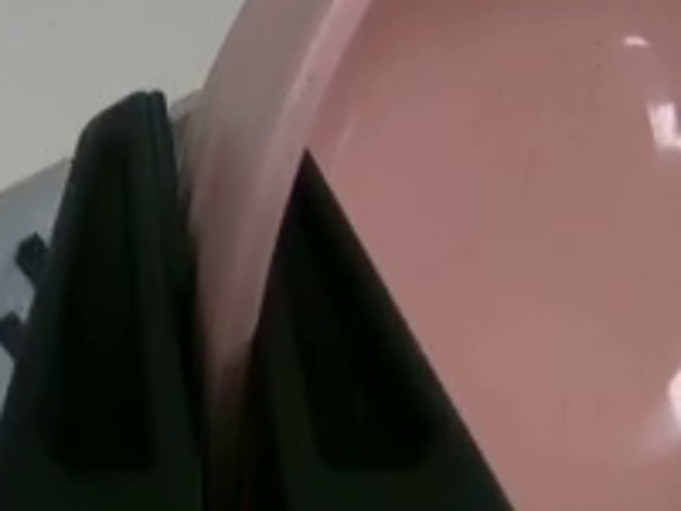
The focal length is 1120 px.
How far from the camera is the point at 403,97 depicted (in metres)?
0.152

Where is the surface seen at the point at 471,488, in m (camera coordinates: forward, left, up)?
(0.077, -0.008, -0.015)

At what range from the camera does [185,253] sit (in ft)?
0.304

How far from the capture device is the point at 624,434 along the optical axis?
174 millimetres

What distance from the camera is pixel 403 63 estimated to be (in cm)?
14.9

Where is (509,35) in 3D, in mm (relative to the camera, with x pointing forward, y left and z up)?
(156, -22, 30)

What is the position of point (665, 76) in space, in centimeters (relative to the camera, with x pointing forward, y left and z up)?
(16.7, -4.4, 2.5)

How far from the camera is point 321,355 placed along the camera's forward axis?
0.088 m

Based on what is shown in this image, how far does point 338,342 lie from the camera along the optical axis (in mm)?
89

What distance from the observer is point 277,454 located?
78 millimetres

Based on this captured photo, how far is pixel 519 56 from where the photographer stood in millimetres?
158

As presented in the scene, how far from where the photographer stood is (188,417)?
0.084m
